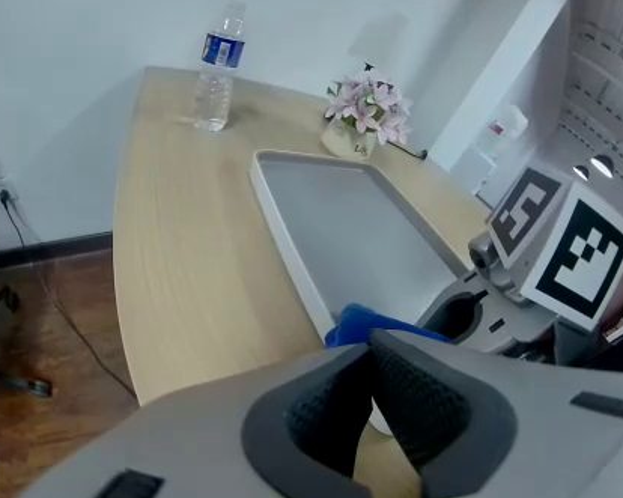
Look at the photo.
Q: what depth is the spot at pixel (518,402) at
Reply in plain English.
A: Relative to the camera, the spot at pixel (518,402) sits at a depth of 3.8 centimetres.
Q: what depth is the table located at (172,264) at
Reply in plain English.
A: Relative to the camera, the table located at (172,264) sits at a depth of 20.8 centimetres.
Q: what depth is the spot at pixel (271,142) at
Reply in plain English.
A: Relative to the camera, the spot at pixel (271,142) sits at a depth of 42.9 centimetres.
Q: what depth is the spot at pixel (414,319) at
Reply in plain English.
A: Relative to the camera, the spot at pixel (414,319) sits at a depth of 23.5 centimetres.
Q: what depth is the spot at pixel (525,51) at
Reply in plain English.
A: Relative to the camera, the spot at pixel (525,51) sits at a depth of 67.9 centimetres.
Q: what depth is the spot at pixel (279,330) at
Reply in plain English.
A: Relative to the camera, the spot at pixel (279,330) sits at a depth of 20.1 centimetres.
